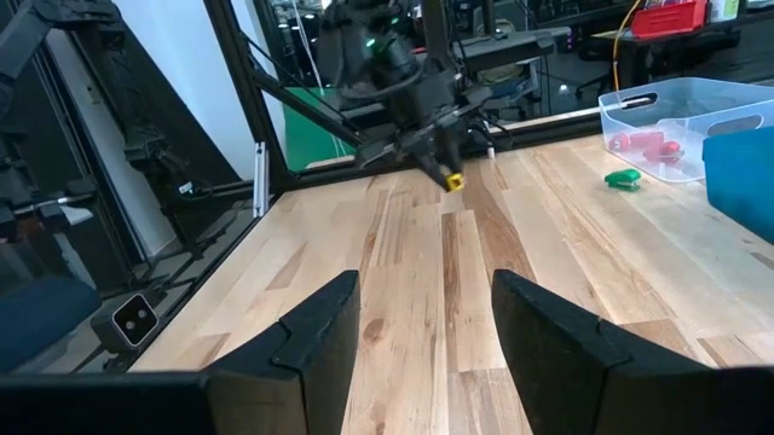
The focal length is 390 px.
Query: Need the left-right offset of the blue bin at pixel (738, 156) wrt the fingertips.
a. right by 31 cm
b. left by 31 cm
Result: a.
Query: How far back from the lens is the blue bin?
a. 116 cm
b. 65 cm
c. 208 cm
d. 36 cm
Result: d.
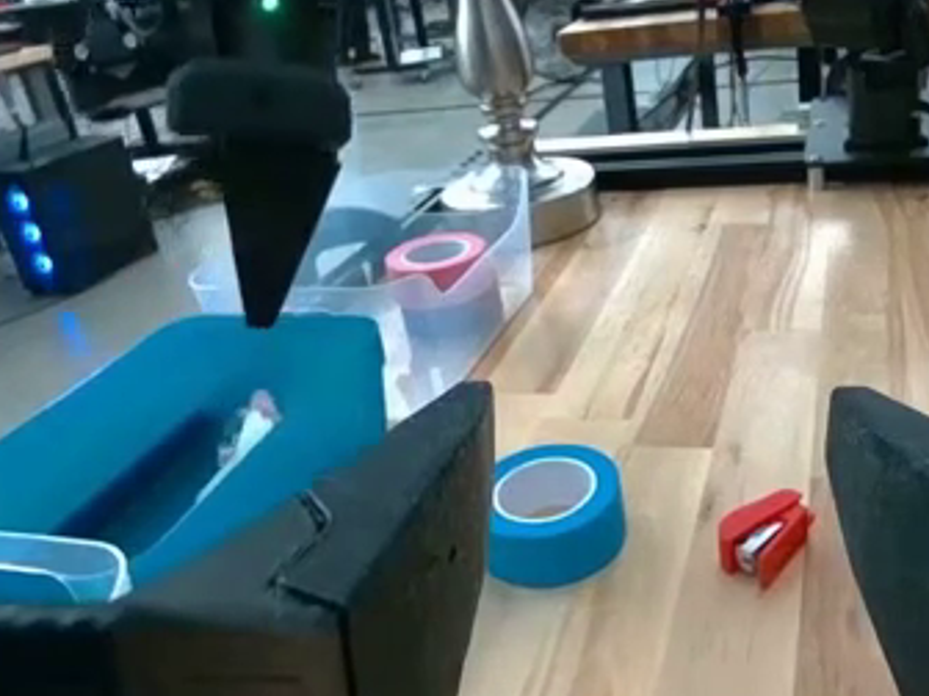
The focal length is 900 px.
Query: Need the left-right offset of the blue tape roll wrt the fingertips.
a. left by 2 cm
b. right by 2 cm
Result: a.
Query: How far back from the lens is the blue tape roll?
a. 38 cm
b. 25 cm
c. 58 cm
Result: a.
